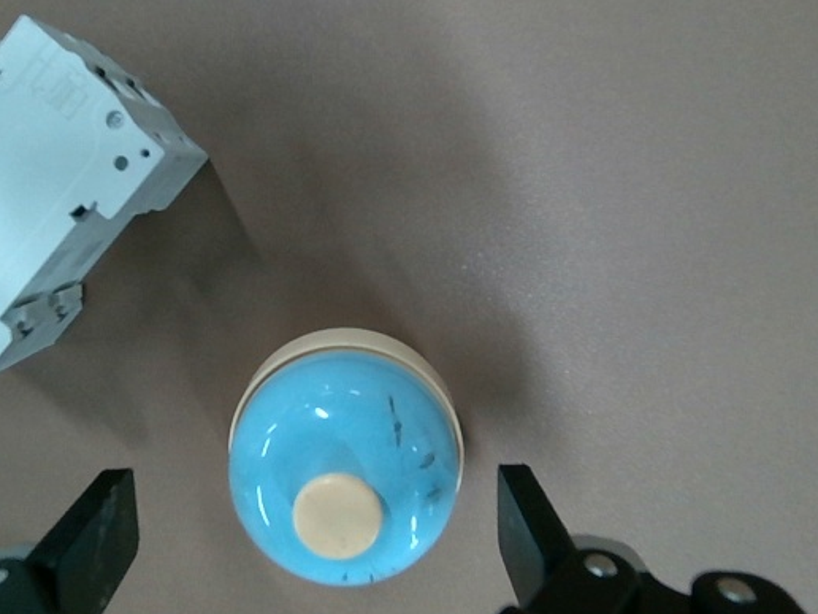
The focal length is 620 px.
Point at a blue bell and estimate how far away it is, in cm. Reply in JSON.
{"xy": [346, 476], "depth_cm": 13.4}
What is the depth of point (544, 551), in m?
0.113
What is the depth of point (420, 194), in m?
0.166
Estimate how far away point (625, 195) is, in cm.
16.4
